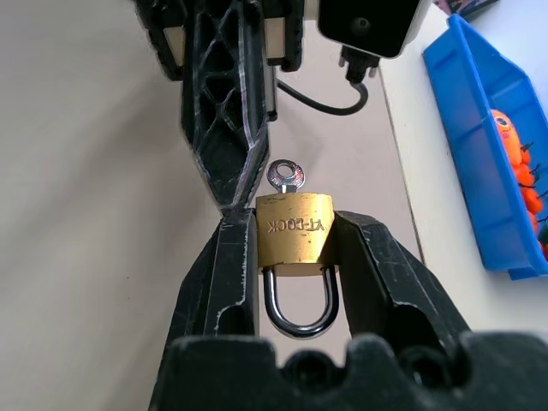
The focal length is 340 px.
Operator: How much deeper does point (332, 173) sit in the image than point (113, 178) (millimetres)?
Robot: Point (332, 173) is farther by 103mm.
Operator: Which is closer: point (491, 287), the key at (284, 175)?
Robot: The key at (284, 175) is nearer.
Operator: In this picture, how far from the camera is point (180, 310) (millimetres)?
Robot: I'd estimate 65mm.
